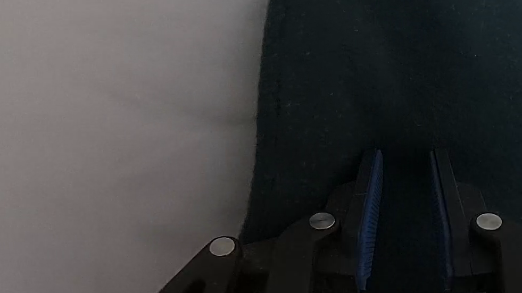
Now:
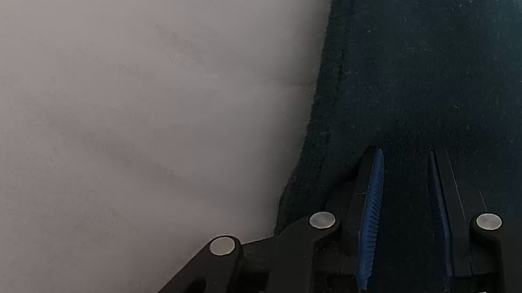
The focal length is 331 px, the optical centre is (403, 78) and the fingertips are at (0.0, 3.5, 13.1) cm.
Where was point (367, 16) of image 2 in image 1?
[304, 37]
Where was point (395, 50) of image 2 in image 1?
[343, 68]
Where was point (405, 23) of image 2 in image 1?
[355, 35]
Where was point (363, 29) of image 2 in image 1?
[301, 52]
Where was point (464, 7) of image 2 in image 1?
[435, 0]
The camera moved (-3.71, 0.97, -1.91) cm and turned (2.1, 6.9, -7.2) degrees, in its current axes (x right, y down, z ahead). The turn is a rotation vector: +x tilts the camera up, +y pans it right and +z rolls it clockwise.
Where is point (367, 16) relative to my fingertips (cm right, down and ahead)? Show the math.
In image 1: (304, 37)
Lens distortion: small
With the camera's turn undone = (304, 37) rotated by (-2.1, -6.9, 7.2) degrees = (265, 33)
Disparity in x = 265 - 367 = -102 px
Pixels from centre = 265 - 403 = -138 px
Depth = (focal length * move right - pixels from centre * move ahead) / disparity = (331 * (-3.71) - (-138) * (-1.91)) / (-102) = (-1228.01 - 263.58) / (-102) = -1491.59 / (-102) = 14.6 cm
Right of the camera = (x - centre x) * depth / focal length = (367 - 403) * 14.6 / 331 = -1.6 cm
Down from the camera = (y - centre y) * depth / focal length = (16 - 78) * 14.6 / 331 = -2.7 cm
From the fingertips = (right, down, depth) - fingertips = (-1.6, -2.7, 14.6) - (0.0, 3.5, 13.1) = (-1.6, -6.2, 1.5) cm
Between the fingers? no
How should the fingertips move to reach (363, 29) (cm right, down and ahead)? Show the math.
In image 1: (301, 52)
Lens distortion: small
With the camera's turn undone = (301, 52) rotated by (-2.1, -6.9, 7.2) degrees = (259, 48)
Disparity in x = 259 - 363 = -104 px
Pixels from centre = 259 - 403 = -144 px
Depth = (focal length * move right - pixels from centre * move ahead) / disparity = (331 * (-3.71) - (-144) * (-1.91)) / (-104) = (-1228.01 - 275.04) / (-104) = -1503.05 / (-104) = 14.5 cm
Right of the camera = (x - centre x) * depth / focal length = (363 - 403) * 14.5 / 331 = -1.8 cm
Down from the camera = (y - centre y) * depth / focal length = (29 - 78) * 14.5 / 331 = -2.1 cm
From the fingertips = (right, down, depth) - fingertips = (-1.8, -2.1, 14.5) - (0.0, 3.5, 13.1) = (-1.8, -5.6, 1.4) cm
Between the fingers? no
